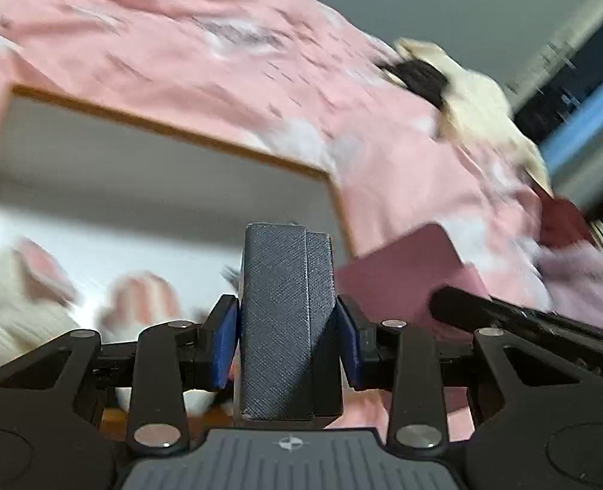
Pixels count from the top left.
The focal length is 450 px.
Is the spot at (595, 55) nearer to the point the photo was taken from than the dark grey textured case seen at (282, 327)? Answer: no
